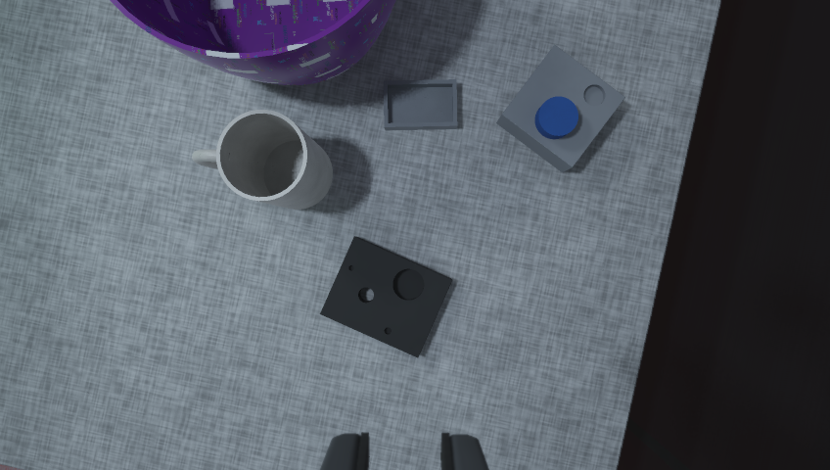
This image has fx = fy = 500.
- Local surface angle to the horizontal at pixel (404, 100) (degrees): 0
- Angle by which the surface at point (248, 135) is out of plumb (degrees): 0
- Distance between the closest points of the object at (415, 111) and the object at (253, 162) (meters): 0.061
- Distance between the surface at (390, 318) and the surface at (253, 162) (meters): 0.192
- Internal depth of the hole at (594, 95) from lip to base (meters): 0.006
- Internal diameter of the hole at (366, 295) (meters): 0.015
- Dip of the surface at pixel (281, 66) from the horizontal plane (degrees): 85
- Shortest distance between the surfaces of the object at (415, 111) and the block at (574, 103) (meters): 0.039
